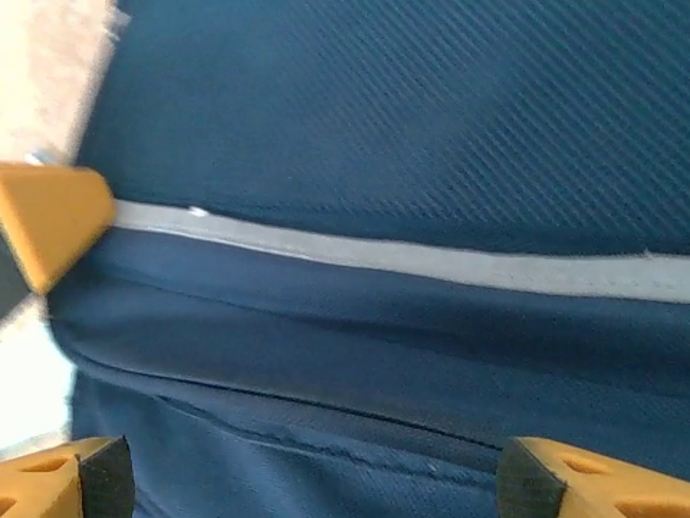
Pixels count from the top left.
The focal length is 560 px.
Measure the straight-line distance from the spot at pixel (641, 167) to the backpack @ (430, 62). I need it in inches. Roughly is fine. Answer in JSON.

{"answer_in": 2}

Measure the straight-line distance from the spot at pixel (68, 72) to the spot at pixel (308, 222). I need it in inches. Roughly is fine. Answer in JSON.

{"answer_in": 12}

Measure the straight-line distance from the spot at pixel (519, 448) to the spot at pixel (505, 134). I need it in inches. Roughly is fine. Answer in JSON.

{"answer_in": 3}

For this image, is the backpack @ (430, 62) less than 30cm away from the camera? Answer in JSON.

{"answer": true}

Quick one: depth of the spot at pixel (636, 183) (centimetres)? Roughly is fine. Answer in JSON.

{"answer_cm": 12}

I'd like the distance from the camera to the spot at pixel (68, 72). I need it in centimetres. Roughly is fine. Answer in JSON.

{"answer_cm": 38}

